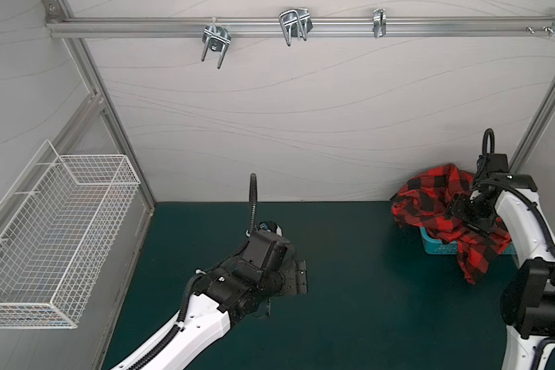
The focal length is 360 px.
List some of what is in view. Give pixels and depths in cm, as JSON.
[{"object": "aluminium corner frame post", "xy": [54, 7], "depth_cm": 78.6}, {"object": "white wire basket", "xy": [22, 262], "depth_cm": 67.5}, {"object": "metal clip hook", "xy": [379, 27], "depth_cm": 80.3}]
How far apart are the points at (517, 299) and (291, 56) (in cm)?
73.2
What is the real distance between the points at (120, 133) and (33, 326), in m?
0.629
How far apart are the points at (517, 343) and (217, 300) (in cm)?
49.4
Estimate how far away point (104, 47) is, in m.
0.882
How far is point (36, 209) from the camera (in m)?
0.711
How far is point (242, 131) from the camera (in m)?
1.068
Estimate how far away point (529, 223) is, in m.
0.632
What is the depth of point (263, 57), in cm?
89.4
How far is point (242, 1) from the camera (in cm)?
79.7
